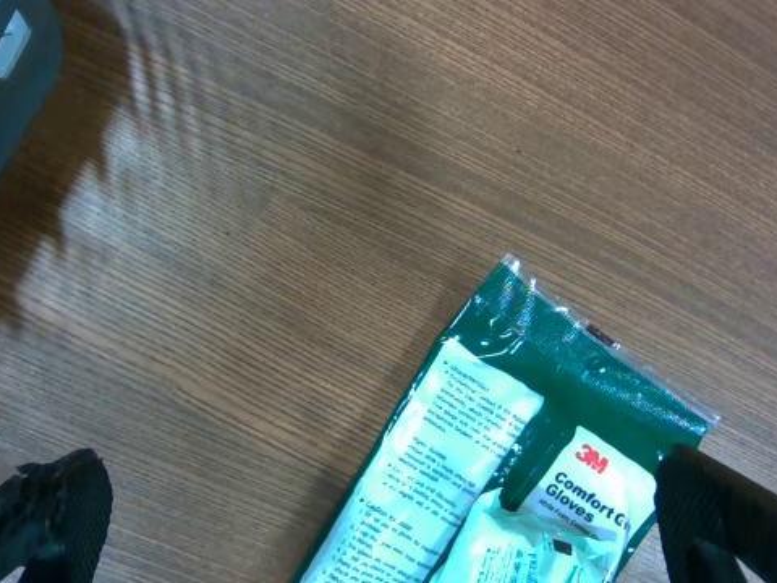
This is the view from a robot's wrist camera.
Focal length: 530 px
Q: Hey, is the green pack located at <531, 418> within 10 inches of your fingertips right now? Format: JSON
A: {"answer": true}
